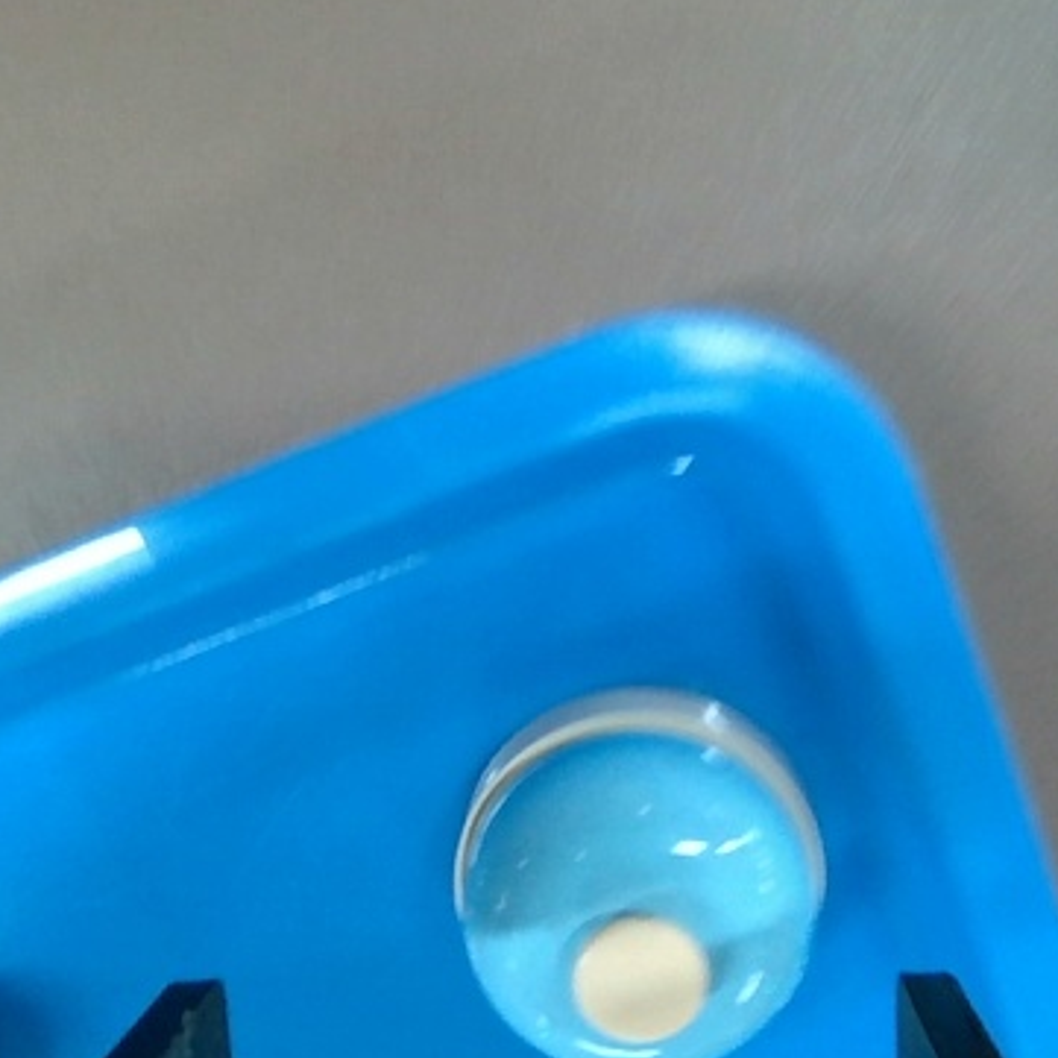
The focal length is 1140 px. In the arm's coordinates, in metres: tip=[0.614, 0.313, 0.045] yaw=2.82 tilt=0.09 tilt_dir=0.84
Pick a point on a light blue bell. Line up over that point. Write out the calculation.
Light blue bell: pixel (640, 889)
Going straight down, the gripper lands at: (565, 976)
Error right in the image ≈ 0.011 m
Error up in the image ≈ 0.012 m
Image right, in the arm's axes = (cos(yaw), sin(yaw)) = (cos(2.82), sin(2.82)) = (-0.949, 0.316)
Image up, in the arm's axes = (-sin(yaw), cos(yaw)) = (-0.316, -0.949)
Move = error right * image right + error up * image up = 0.011 * (-0.949, 0.316) + 0.012 * (-0.316, -0.949) = (-0.014, -0.008) m
Goal = tip + move = (0.614, 0.313) + (-0.014, -0.008) = (0.600, 0.305) m
Distance to move = sqrt((-0.014)^2 + (-0.008)^2) = 0.016 m
Lined up before moving (within 0.02 m)? 0.016 < 0.02, so yes
